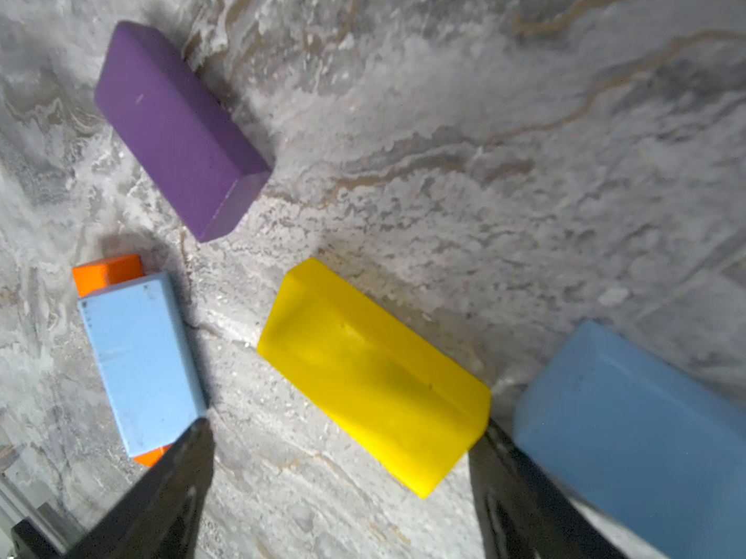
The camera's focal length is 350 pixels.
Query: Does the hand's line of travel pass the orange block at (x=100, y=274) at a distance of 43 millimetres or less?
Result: Nope
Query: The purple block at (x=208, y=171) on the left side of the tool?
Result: Yep
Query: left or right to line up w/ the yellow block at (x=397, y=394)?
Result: Right
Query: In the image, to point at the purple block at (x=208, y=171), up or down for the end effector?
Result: Up
